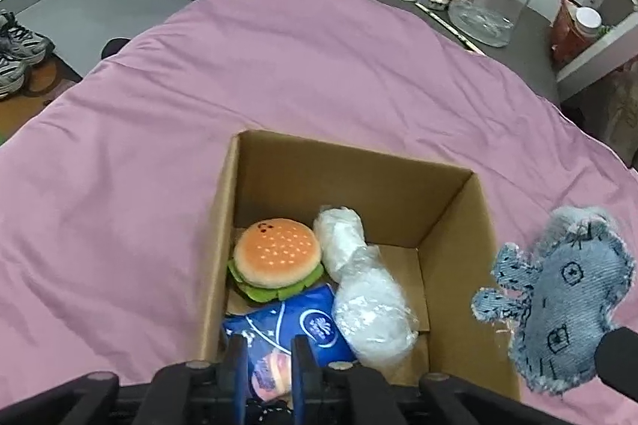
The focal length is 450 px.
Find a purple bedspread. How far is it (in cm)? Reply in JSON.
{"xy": [57, 268], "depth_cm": 27.3}
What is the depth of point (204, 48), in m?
0.410
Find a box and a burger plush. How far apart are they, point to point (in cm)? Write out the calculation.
Box: at (424, 214), depth ≈ 29.1 cm
Burger plush: at (277, 257), depth ≈ 26.9 cm
Offset in the image plane ≈ 10.4 cm
Depth offset = 29.1 − 26.9 = 2.2 cm
Total distance = √(offset in the image plane² + depth offset²) = √(10.4² + 2.2²) = 10.6 cm
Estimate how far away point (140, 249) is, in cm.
29.4
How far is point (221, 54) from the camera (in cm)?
41.0
